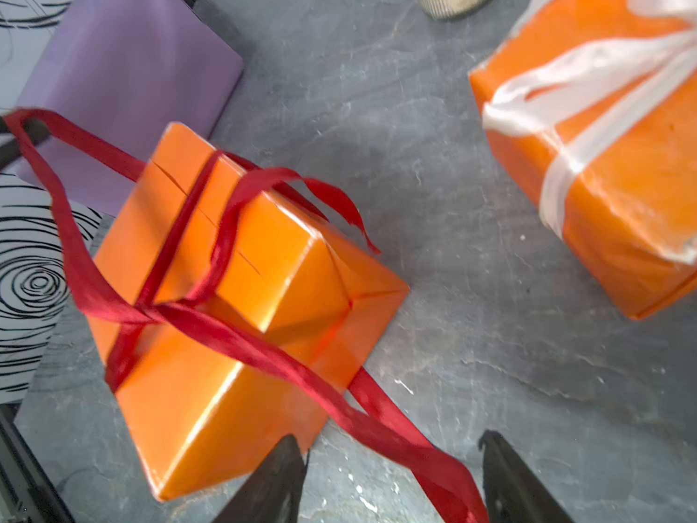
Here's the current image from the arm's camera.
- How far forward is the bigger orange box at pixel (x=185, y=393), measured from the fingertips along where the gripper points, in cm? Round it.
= 5
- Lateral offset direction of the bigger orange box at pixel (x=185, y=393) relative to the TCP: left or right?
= left
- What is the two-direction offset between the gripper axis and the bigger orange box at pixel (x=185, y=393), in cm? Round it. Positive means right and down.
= -10, 3
